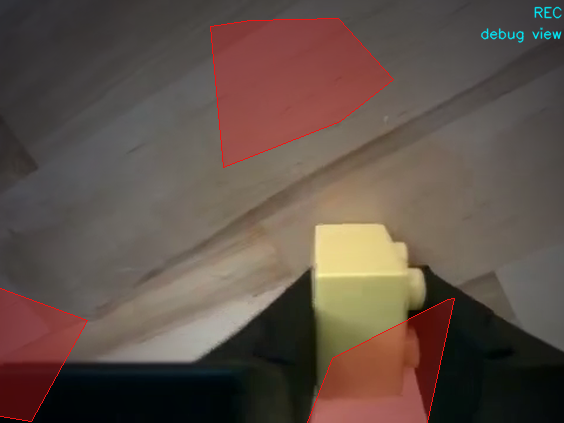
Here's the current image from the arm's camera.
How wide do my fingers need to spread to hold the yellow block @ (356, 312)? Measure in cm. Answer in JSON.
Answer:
{"estimate_cm": 2.1}
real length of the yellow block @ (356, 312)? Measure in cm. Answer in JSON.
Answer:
{"estimate_cm": 4.3}
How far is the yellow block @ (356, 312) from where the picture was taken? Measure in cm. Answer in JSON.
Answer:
{"estimate_cm": 8.2}
